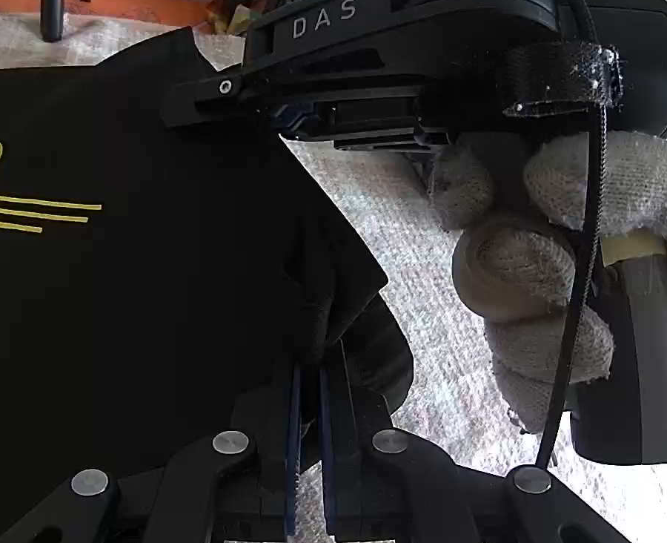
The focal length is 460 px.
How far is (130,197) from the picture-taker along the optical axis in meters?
0.163

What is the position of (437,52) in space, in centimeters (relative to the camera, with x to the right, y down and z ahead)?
(2.4, -4.9, 9.3)

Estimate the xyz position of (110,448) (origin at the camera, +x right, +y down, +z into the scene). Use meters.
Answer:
(-0.067, 0.055, 0.120)

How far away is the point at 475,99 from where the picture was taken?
0.357 feet

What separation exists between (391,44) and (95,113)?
14.8 centimetres

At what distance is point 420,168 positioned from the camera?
1.022 feet

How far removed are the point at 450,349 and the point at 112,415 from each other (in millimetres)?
163

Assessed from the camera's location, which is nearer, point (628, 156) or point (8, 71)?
point (628, 156)

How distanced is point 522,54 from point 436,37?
19mm

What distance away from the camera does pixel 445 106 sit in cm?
11.6

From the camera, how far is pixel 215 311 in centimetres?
15.7

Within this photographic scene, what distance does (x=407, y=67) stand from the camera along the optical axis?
102mm

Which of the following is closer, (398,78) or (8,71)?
(398,78)

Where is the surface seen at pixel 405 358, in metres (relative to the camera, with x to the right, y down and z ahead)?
(0.029, 0.035, 0.180)

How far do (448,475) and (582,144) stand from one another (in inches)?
3.13

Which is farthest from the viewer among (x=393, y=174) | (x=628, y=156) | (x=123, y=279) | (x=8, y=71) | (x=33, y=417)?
(x=393, y=174)

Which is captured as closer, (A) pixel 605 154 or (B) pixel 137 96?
(A) pixel 605 154

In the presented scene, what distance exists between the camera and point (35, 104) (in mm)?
169

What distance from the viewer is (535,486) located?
0.067m

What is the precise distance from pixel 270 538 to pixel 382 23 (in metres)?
0.103

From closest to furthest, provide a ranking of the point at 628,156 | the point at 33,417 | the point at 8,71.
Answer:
the point at 628,156, the point at 33,417, the point at 8,71

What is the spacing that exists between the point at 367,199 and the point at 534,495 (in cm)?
22.1

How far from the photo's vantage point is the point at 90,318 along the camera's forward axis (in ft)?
0.452
